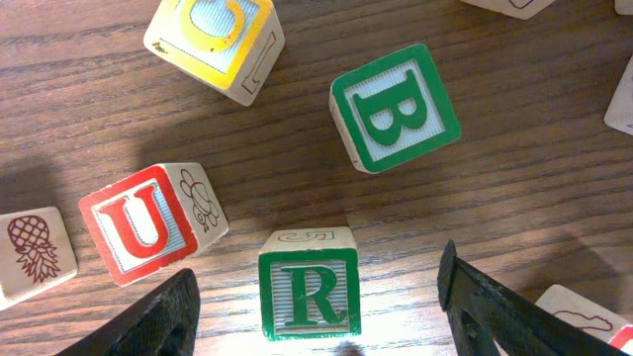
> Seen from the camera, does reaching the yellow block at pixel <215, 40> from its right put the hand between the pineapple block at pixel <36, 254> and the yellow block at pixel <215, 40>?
no
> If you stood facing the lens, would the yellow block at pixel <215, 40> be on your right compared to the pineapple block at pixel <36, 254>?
no
